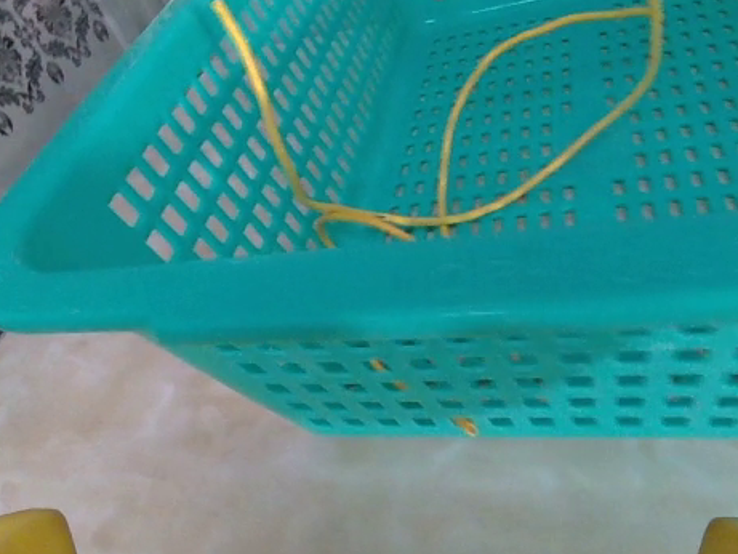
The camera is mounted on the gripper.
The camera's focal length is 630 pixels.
From the camera's viewpoint, the farther of the surface at [513, 76] and the surface at [98, 210] is the surface at [513, 76].
The surface at [356, 37] sits 316 millimetres from the camera.
Comparing the surface at [96, 553] with the surface at [583, 345], the object at greater depth is the surface at [96, 553].
The actual distance between the surface at [401, 258] and the surface at [500, 239] is close to 15 millimetres.
The estimated distance from the surface at [96, 553] to the surface at [98, 210] is 115 millimetres.
